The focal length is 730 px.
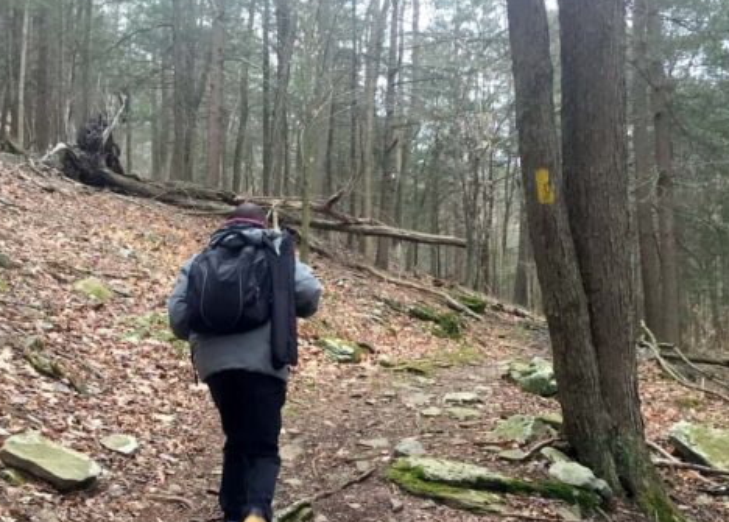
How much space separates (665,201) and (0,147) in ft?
47.1

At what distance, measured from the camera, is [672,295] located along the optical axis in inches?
528

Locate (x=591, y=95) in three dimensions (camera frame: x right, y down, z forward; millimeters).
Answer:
(1579, -1148, 5155)

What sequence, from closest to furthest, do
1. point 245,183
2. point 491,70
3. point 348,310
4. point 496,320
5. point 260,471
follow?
point 260,471, point 348,310, point 496,320, point 491,70, point 245,183

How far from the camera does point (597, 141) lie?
514 centimetres

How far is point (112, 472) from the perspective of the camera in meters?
4.99

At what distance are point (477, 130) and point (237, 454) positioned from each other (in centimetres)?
1889

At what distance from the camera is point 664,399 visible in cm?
922

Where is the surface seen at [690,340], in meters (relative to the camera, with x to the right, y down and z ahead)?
(12.48, 3.04, 27.93)

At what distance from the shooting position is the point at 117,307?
850 centimetres

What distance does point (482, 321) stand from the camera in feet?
48.5

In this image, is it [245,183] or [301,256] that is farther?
[245,183]

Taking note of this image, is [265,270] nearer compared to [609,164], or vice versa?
[265,270]

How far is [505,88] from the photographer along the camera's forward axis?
23459 mm

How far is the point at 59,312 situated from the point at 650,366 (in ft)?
27.1

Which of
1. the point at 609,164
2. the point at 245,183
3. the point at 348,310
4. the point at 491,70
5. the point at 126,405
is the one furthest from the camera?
the point at 245,183

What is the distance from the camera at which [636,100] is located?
16310mm

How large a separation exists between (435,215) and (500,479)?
23191 millimetres

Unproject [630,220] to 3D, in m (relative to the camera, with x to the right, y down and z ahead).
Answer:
(1.89, -0.29, 5.24)

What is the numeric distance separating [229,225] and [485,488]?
253cm

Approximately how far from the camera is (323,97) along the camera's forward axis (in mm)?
11452

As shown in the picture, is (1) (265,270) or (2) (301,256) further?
(2) (301,256)

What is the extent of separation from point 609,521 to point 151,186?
44.4 ft
